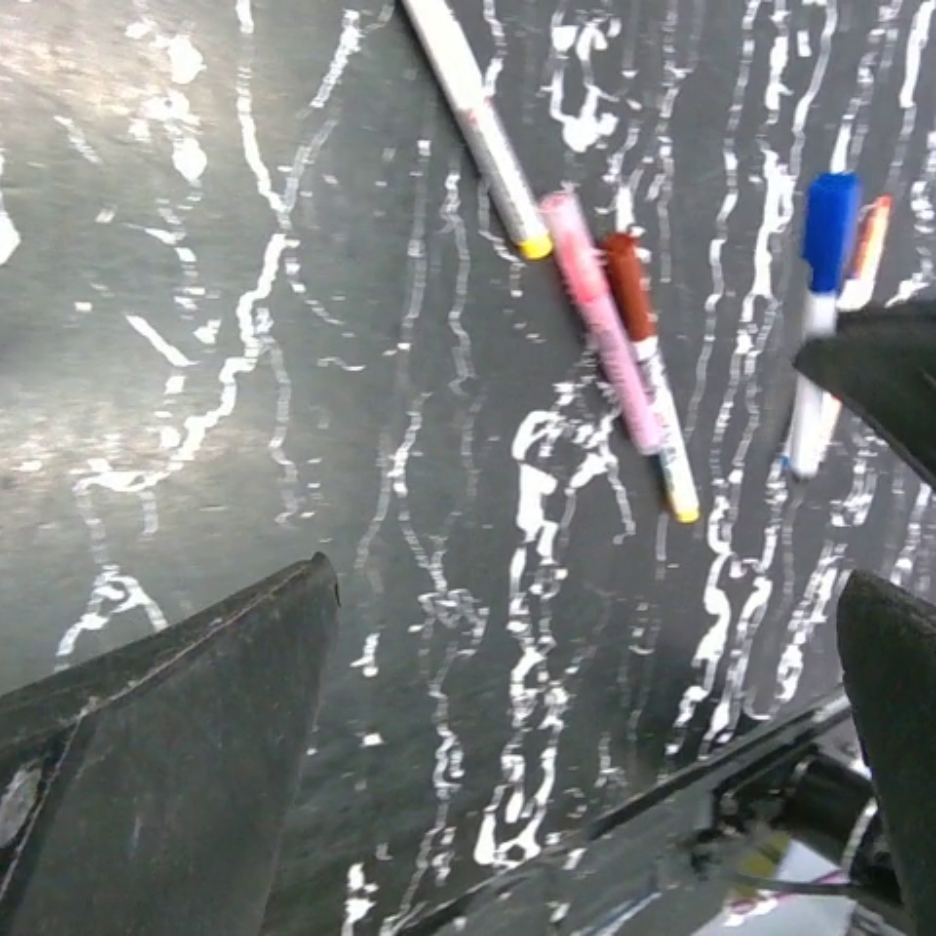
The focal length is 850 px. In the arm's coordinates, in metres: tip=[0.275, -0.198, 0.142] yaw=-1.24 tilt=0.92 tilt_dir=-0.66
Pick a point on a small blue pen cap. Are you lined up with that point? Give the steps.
Small blue pen cap: at (835, 194)
Spot straight below the gripper: (239, 416)
Offset right in the image ≈ 0.126 m
Offset up in the image ≈ 0.055 m
Image right, in the arm's axes = (cos(yaw), sin(yaw)) = (cos(-1.24), sin(-1.24)) = (0.325, -0.946)
Image up, in the arm's axes = (-sin(yaw), cos(yaw)) = (0.946, 0.325)
Move = offset right × image right + offset up × image up = 0.126 × (0.325, -0.946) + 0.055 × (0.946, 0.325) = (0.093, -0.101) m
New position = tip + move = (0.275, -0.198) + (0.093, -0.101) = (0.368, -0.299) m
Length of the move = √(0.093² + (-0.101)²) = 0.137 m
Lined up (within 0.02 m)? 0.137 ≥ 0.02, so no
